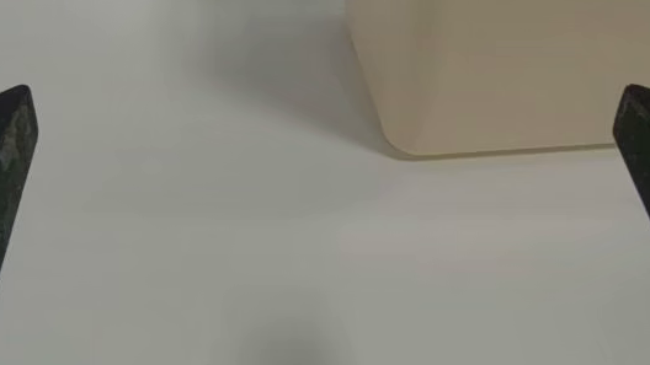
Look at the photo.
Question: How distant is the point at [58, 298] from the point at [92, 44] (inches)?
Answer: 4.8

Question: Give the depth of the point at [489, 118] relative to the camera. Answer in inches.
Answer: 10.0

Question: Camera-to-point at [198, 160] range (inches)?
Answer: 10.3

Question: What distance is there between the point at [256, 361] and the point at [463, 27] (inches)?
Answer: 4.2

